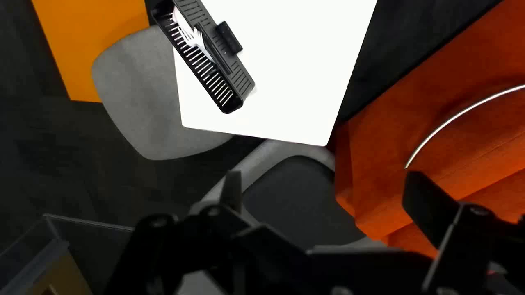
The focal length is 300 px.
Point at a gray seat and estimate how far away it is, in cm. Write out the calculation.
Pixel: (133, 66)
Edge pixels: (115, 43), (190, 155)
Size in the image = sqrt((190 - 115)**2 + (155 - 43)**2) = 135 px
Real size ~ 48.7 cm
Distance from the camera = focal length * real size / size in the image = 300 * 48.7 / 135 = 108.2 cm
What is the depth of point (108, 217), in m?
2.319
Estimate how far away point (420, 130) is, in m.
0.849
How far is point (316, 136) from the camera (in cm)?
80.1
